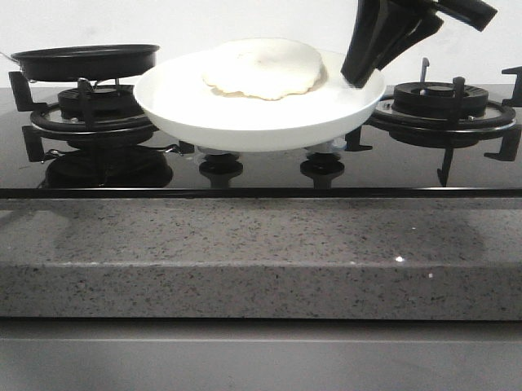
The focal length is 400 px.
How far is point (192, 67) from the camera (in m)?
0.361
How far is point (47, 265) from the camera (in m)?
0.233
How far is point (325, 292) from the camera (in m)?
0.237
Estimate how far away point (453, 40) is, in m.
0.749
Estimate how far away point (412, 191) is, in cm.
30.9
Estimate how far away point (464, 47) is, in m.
0.753
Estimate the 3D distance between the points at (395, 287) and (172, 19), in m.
0.682
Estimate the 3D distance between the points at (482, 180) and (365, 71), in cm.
66.4
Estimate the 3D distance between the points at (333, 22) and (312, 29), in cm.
4.0
